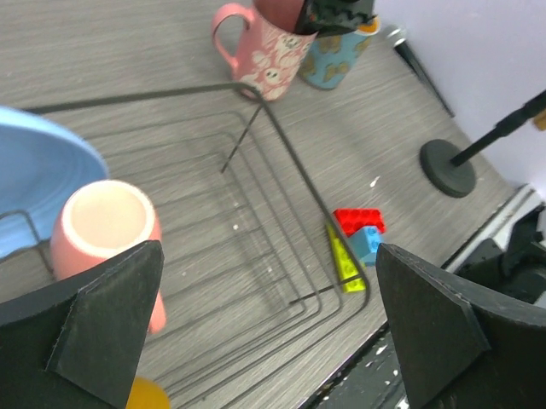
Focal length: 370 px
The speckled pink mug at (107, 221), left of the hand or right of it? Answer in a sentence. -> In the photo, the speckled pink mug at (107, 221) is found to the left of the gripper.
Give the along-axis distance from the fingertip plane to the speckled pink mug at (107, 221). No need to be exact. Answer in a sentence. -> The approach-axis offset between the TCP and the speckled pink mug at (107, 221) is 7cm.
